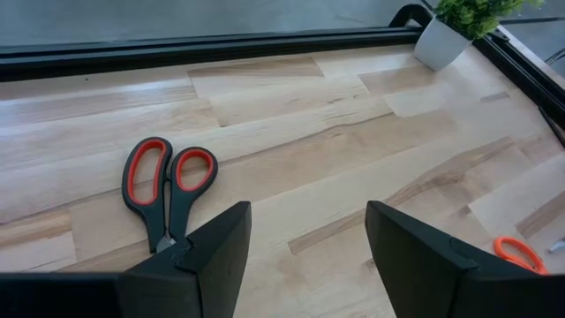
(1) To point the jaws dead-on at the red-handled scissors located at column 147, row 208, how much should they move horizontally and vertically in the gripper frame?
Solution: The gripper should go 0.117 metres left and 0.055 metres down.
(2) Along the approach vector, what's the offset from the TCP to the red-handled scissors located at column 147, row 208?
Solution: About 0.099 metres along the axis.
